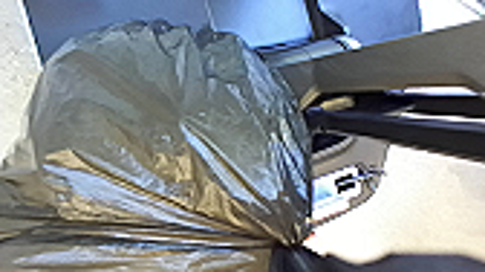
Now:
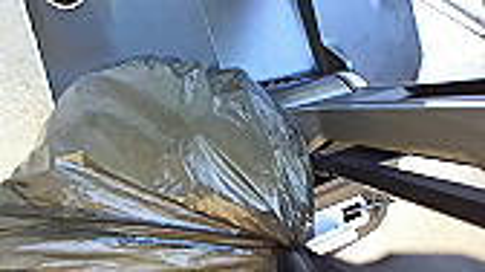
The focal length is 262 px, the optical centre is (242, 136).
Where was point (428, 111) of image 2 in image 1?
[423, 38]
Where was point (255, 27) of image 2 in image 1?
out of view
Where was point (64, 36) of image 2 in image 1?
out of view
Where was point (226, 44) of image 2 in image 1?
[221, 8]
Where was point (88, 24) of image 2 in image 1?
out of view
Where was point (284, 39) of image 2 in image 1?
[281, 4]
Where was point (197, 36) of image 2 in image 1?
out of view
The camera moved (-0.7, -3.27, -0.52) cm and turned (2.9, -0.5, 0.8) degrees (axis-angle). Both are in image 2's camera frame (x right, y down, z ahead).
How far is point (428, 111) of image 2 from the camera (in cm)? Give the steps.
Same point in image 1: (423, 38)
Lens distortion: small
Corrected for the turn = (423, 38) rotated by (-2.9, 0.5, -0.8) degrees = (422, 50)
Parallax in y = 50 - 111 = -61 px
Pixels from centre = 50 - 136 = -86 px
Depth = (focal length * move down - pixels from centre * move ahead) / parallax = (262 * (-3.27) - (-86) * (-0.52)) / (-61) = (-856.74 - 44.72) / (-61) = -901.46 / (-61) = 14.8 cm
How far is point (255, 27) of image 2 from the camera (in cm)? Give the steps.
Same point in image 1: out of view, so can't triangulate
Estimated depth ~ 46.3 cm
